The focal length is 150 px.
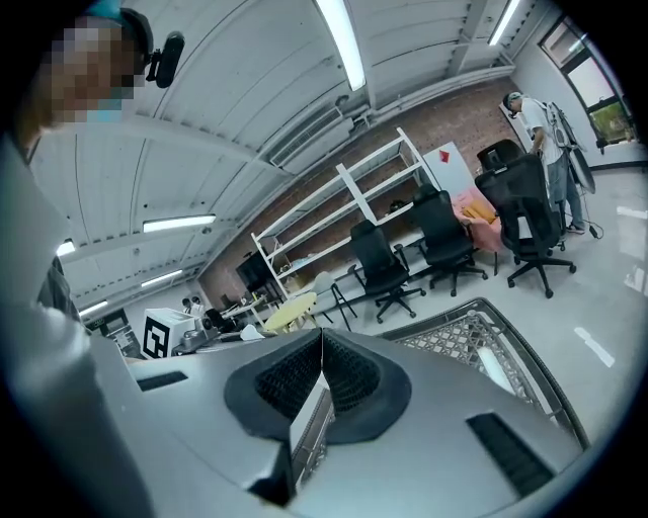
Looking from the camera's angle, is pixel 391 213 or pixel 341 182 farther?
pixel 341 182

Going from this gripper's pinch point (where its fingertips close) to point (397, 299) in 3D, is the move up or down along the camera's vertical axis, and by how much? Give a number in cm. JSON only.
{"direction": "down", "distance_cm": 44.1}

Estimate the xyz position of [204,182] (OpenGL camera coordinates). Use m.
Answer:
(-1.856, 1.142, -1.880)

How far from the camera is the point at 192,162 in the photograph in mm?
1424

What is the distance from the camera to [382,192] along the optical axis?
2.367 metres

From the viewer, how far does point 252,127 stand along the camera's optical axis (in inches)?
59.91

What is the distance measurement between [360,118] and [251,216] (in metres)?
2.957

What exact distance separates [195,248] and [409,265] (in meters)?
5.236

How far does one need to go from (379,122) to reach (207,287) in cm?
710.3

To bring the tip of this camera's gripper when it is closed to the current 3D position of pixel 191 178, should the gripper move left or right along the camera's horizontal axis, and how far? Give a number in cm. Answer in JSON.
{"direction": "left", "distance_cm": 188.0}

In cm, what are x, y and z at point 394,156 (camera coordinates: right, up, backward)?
(116.8, 166.7, -215.9)

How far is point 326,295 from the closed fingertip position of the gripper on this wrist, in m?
2.099

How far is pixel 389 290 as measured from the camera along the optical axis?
148.9 cm

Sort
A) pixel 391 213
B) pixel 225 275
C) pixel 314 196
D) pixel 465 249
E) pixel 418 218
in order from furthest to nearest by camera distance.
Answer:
1. pixel 225 275
2. pixel 314 196
3. pixel 391 213
4. pixel 418 218
5. pixel 465 249

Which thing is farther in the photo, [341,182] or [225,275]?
[225,275]

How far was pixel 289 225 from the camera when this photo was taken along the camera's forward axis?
3.009 metres

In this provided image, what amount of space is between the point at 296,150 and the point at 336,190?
92.9cm

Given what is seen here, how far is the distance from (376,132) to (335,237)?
2064mm

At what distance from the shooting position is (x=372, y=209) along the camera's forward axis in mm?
2528

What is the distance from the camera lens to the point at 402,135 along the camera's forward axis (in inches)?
62.27

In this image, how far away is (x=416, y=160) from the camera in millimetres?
1741

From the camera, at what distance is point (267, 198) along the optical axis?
10.020 feet

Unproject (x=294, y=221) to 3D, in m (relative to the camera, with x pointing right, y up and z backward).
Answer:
(-0.588, 0.693, -2.936)

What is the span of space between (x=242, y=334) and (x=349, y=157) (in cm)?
298.5

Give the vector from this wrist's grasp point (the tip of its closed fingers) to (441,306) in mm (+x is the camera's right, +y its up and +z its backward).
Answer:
(1182, -444, -1166)

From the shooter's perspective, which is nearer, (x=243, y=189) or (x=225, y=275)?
(x=243, y=189)

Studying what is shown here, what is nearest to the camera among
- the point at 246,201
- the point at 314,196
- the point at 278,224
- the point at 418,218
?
the point at 418,218
